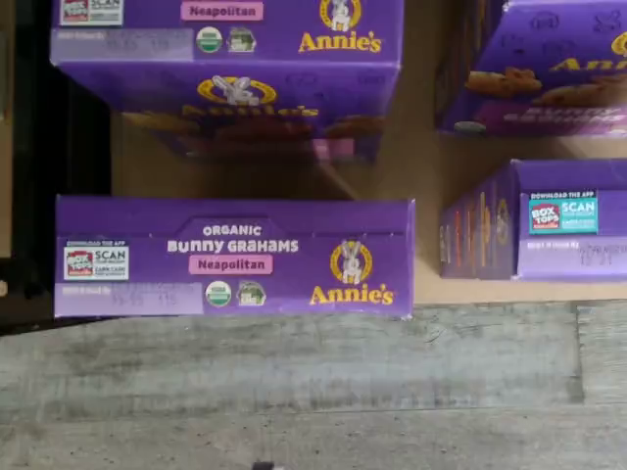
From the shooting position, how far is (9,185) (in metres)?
0.439

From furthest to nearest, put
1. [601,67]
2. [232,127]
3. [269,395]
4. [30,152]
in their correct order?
[269,395] → [30,152] → [232,127] → [601,67]

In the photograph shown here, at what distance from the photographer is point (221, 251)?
222mm

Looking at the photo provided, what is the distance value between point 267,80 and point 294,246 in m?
0.073

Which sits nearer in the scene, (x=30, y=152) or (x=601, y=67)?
(x=601, y=67)

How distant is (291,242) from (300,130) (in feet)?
0.375

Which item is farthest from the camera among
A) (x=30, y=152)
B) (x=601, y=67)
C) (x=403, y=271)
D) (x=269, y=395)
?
(x=269, y=395)

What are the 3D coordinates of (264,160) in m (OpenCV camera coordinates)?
(-0.040, -0.059, 0.403)

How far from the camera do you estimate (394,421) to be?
18.91 inches

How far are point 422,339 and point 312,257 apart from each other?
28.7cm

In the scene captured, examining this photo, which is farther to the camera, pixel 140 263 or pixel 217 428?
pixel 217 428

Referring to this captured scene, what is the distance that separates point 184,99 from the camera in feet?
0.891

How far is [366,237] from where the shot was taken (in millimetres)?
221

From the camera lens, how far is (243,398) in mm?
490

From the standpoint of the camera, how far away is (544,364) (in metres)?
0.476

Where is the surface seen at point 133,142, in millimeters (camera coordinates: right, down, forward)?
(-138, -76, 434)

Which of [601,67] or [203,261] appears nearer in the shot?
[203,261]

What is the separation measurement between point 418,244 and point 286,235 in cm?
21.6

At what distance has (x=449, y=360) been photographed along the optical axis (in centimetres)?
48.2

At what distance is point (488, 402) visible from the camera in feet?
1.564

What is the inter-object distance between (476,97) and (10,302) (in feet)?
0.920

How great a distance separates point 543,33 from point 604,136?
185 mm

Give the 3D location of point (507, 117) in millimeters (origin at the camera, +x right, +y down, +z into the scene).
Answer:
(115, -79, 366)
